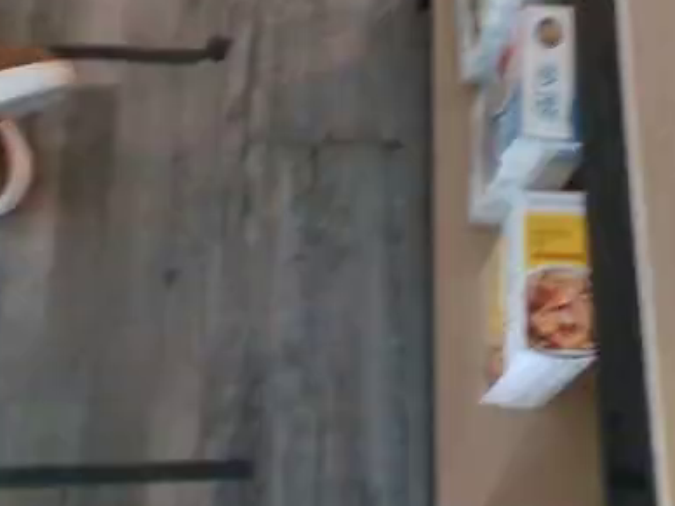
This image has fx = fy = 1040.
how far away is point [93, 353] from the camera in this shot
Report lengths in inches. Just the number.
42.3
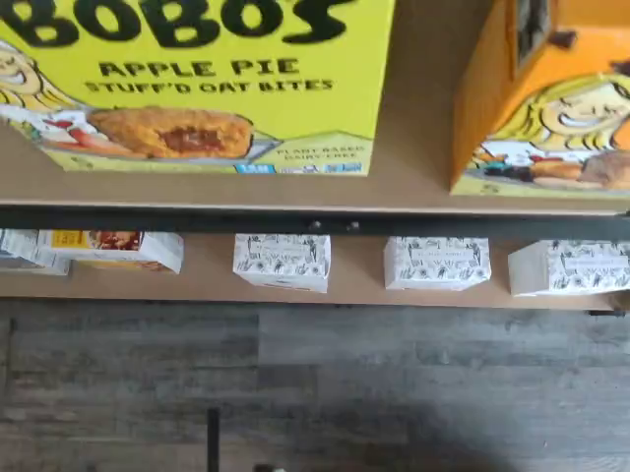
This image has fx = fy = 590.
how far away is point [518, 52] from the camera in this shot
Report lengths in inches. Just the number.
7.3
